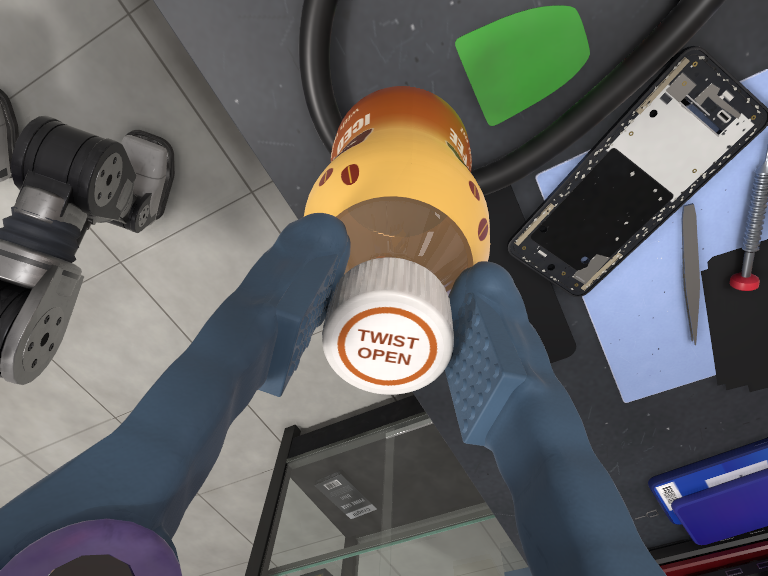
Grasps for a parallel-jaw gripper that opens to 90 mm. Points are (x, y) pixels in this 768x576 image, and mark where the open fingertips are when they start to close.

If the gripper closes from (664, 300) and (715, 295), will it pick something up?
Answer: Yes

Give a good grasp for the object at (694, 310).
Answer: [[667, 292], [712, 283]]

